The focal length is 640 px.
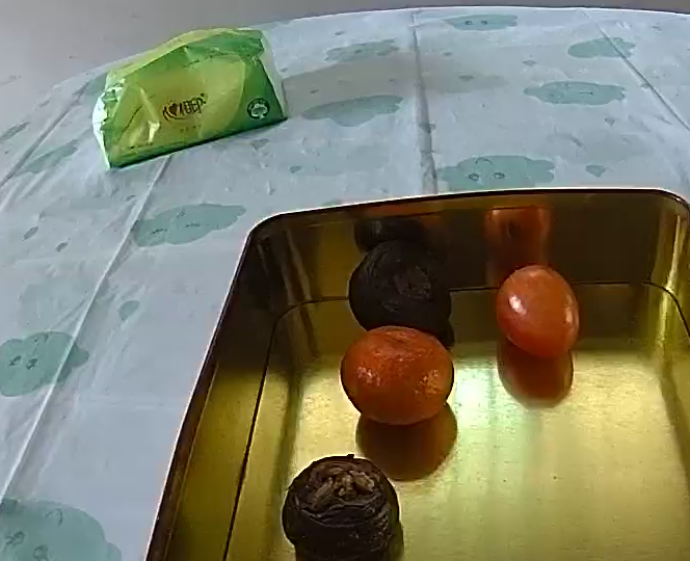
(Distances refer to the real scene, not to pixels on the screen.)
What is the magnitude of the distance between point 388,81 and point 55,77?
73.5 cm

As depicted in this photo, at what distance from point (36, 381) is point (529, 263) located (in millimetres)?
233

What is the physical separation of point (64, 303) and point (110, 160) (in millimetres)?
155

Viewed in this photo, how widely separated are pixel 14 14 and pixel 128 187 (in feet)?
2.38

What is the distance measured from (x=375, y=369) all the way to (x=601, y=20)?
0.49 meters

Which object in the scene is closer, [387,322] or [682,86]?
[387,322]

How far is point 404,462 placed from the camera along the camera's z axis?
0.696 ft

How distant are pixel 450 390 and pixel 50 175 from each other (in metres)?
0.40

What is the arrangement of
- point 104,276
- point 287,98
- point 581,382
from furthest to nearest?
point 287,98 > point 104,276 > point 581,382

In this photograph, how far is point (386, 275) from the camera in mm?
245

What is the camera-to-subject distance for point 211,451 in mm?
190

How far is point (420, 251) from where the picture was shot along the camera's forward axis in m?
0.26

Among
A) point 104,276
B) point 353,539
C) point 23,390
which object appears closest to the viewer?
point 353,539

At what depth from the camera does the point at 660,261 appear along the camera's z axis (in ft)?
0.80

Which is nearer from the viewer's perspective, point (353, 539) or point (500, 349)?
point (353, 539)

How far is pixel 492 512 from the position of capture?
0.628ft

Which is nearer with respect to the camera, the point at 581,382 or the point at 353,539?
the point at 353,539

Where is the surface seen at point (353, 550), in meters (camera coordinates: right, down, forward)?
(0.003, 0.079, 0.177)

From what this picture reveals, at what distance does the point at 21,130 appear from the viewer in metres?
0.60

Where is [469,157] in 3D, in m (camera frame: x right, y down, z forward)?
(0.073, -0.073, 0.367)

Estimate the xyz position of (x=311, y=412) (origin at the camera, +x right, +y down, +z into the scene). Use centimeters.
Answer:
(-1.3, 5.0, 23.7)

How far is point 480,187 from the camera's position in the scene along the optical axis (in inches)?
13.38

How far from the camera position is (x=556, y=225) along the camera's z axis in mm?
246
